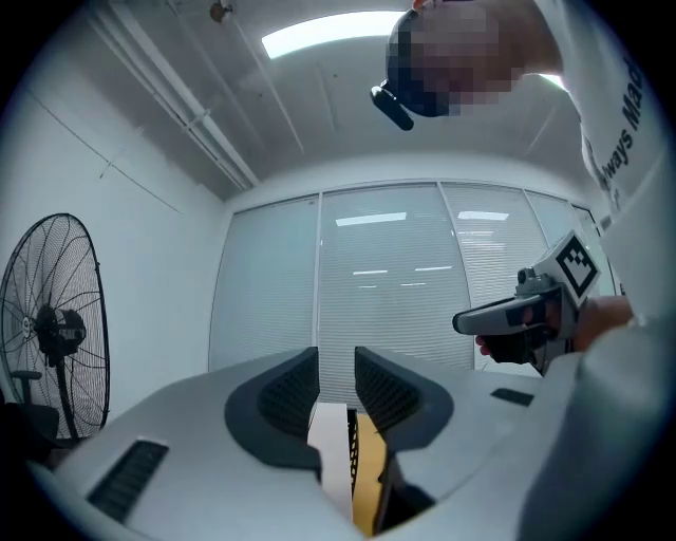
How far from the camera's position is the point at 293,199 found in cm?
162.4

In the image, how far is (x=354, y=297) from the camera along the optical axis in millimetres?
1179

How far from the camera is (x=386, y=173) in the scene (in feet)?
4.93

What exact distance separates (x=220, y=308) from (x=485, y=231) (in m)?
2.67

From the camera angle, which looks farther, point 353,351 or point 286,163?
point 286,163

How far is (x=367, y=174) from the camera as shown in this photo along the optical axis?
60.80 inches

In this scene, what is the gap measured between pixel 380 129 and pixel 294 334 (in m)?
2.77

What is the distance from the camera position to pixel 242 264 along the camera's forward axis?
1502 mm

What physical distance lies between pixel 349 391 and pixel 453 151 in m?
2.75

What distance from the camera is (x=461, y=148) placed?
4.820ft

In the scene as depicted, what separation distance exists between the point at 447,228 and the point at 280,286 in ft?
5.04

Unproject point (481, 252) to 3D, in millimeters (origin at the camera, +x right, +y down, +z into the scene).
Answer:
(1208, -142, 1087)

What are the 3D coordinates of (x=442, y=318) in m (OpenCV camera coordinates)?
(0.749, 0.363, 1.012)

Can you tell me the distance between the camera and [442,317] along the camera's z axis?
3.328 feet

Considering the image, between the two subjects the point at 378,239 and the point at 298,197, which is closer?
the point at 378,239

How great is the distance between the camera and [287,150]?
79.79 inches

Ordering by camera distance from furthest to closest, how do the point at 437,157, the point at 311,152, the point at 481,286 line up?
1. the point at 311,152
2. the point at 437,157
3. the point at 481,286
